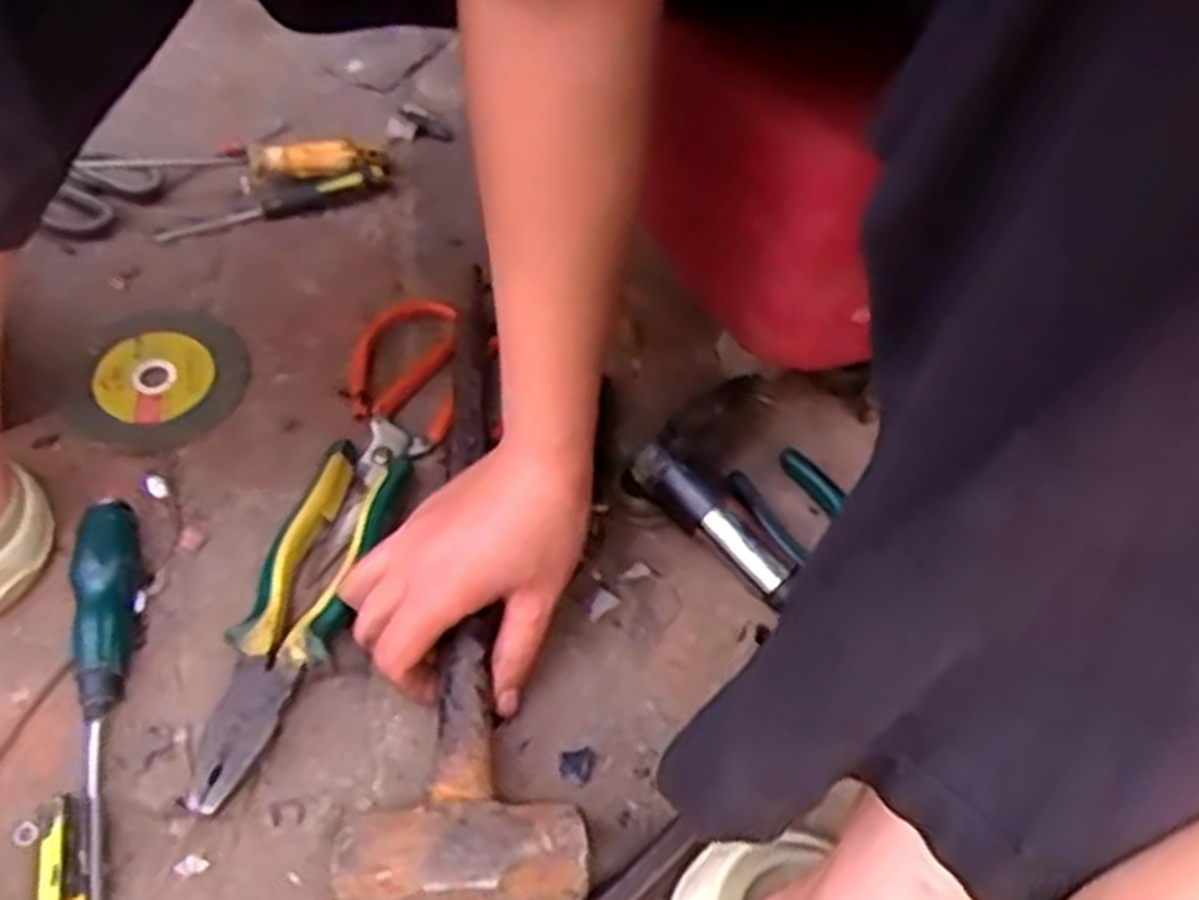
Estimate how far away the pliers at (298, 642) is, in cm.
49.3
